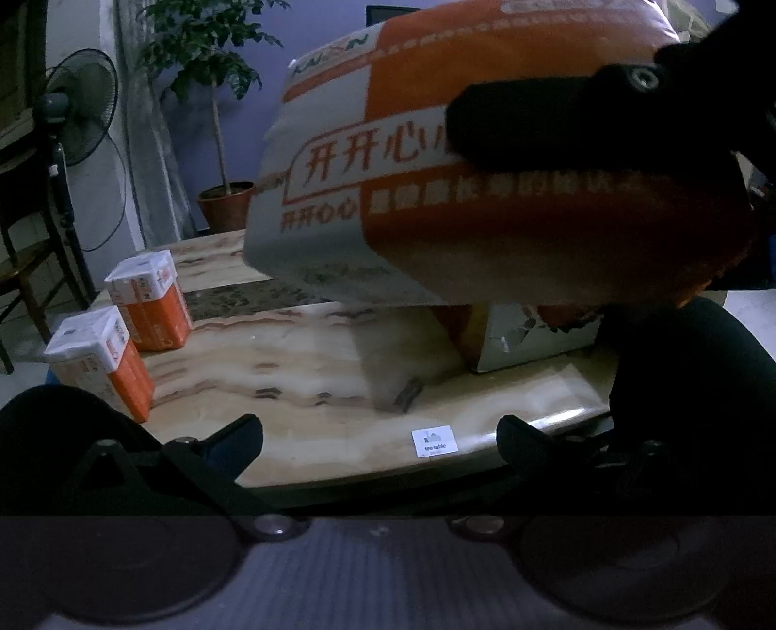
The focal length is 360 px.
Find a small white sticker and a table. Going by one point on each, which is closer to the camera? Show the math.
Small white sticker: at (435, 441), depth ≈ 35.4 cm
Table: at (315, 364), depth ≈ 44.5 cm
Comparison: 35.4 < 44.5
Answer: small white sticker
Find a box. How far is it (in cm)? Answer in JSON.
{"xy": [529, 344], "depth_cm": 41.7}
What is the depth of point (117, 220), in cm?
106.9
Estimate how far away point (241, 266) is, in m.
0.66
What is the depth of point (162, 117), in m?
1.03
